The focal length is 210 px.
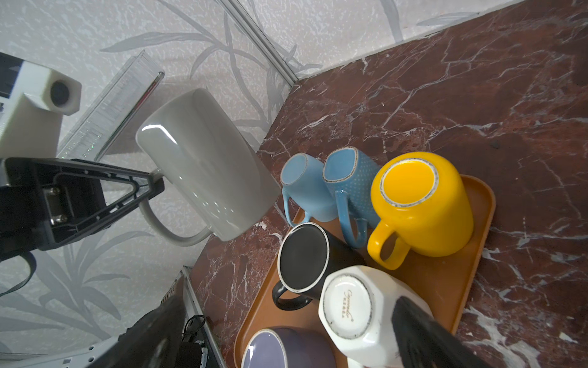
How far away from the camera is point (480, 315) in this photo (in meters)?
0.209

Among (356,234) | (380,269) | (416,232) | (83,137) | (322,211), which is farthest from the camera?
(83,137)

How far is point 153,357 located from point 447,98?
0.435 metres

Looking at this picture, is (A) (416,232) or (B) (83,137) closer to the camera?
(A) (416,232)

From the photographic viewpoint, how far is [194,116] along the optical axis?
6.53 inches

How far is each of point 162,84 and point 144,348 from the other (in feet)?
2.203

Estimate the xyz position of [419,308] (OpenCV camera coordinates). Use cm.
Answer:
(4.8, 4.5, 8.2)

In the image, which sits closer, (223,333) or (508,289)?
(508,289)

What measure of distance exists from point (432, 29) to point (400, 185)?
419 millimetres

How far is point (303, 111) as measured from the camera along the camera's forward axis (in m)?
0.624

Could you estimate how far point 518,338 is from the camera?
18.9 centimetres

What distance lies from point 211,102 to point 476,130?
13.17 inches

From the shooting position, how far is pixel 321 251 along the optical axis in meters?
0.239

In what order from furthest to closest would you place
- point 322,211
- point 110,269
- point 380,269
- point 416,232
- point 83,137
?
1. point 110,269
2. point 83,137
3. point 322,211
4. point 380,269
5. point 416,232

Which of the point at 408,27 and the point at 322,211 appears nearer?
the point at 322,211

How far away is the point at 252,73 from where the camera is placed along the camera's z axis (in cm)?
72.4

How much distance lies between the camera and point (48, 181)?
154 mm

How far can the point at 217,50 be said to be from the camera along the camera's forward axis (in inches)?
25.41

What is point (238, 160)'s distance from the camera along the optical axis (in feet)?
0.596

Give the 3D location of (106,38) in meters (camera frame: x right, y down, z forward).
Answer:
(-0.453, -0.328, 0.488)

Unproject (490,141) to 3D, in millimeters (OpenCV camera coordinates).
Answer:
(246, -50, 274)

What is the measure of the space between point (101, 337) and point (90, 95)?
61.2cm

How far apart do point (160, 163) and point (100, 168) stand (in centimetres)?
5.0
